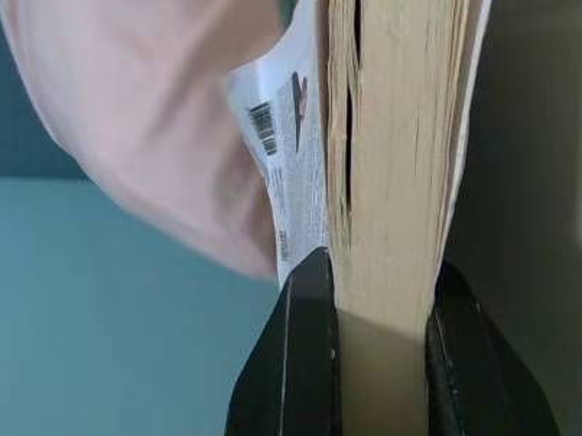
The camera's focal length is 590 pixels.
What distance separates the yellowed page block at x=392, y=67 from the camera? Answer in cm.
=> roughly 7.6 cm
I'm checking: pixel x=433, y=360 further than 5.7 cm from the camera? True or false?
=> true
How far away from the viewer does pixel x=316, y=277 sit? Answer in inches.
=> roughly 3.4 in
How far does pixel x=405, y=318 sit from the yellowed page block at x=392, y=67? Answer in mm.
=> roughly 34 mm
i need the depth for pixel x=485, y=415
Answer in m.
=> roughly 0.068 m
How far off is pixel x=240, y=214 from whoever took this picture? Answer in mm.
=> roughly 356 mm
